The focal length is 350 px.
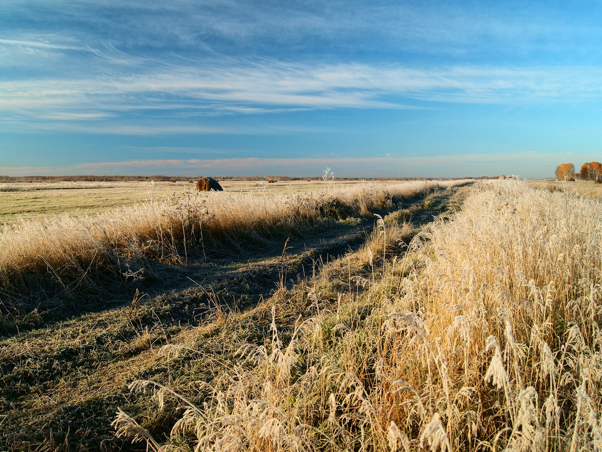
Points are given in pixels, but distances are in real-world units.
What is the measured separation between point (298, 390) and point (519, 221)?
5657mm

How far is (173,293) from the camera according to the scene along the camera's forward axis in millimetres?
5557

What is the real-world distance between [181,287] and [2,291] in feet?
8.58

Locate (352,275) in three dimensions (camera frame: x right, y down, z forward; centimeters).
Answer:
(95, 93, 680)

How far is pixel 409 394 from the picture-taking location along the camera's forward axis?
8.33ft

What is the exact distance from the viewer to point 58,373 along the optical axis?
11.5ft

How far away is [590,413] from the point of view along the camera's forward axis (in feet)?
4.62

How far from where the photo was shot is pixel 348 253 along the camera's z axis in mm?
9074

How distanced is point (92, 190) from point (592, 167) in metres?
71.5

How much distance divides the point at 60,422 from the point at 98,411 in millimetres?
281

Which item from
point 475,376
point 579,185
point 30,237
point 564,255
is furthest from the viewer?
point 579,185

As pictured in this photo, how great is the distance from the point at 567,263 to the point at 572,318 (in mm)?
881

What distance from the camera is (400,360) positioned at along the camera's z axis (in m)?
2.76

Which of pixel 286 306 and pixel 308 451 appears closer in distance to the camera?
pixel 308 451

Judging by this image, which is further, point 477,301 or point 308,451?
point 477,301

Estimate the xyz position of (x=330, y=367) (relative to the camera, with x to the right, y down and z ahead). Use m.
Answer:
(0.19, 0.93, 2.35)

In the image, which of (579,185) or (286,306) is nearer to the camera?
(286,306)

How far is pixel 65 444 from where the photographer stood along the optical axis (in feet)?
7.97

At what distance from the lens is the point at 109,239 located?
712 cm

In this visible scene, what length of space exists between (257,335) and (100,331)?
6.63 feet

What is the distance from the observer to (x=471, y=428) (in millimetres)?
2200

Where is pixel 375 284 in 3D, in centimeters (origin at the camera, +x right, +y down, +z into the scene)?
(96, 78, 474)

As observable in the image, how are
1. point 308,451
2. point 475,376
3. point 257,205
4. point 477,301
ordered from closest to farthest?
point 308,451 < point 475,376 < point 477,301 < point 257,205
